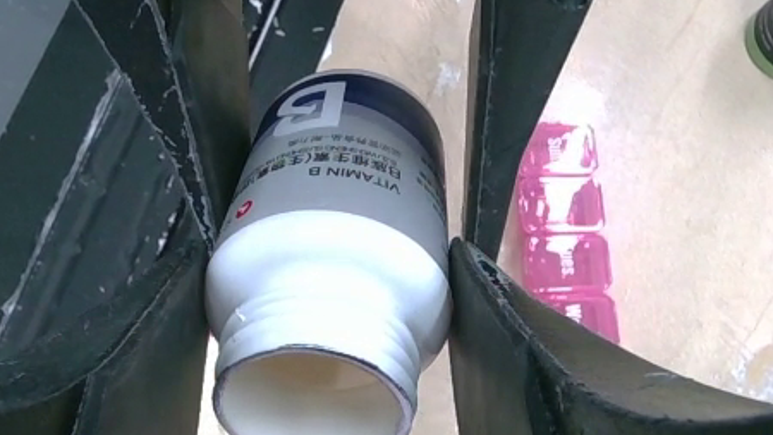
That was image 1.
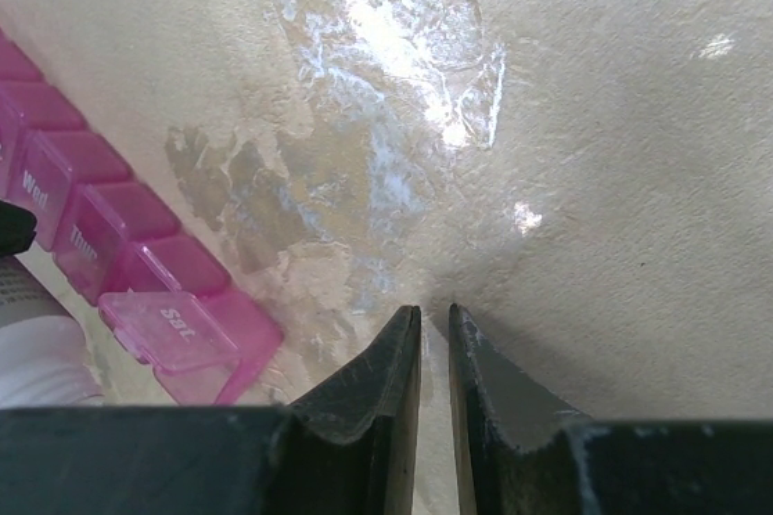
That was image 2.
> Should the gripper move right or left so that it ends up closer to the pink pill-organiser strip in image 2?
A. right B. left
B
